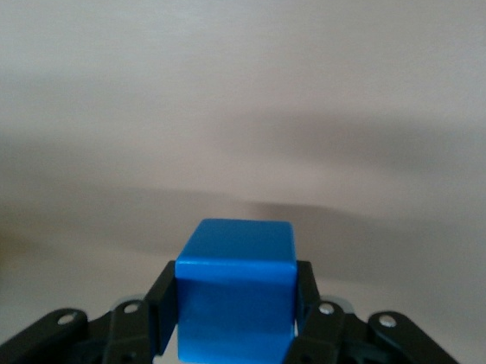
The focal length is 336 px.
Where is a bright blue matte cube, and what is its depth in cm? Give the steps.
Position in the image: (236, 295)
Edge pixels: (177, 292), (295, 292)
Size in the image = 295 - 177 = 118 px
True size ~ 4.7 cm
Distance = focal length * true size / size in the image = 336 * 4.7 / 118 = 13.4 cm
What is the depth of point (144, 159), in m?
0.234
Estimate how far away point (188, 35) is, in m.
0.212
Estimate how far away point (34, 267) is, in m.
0.263
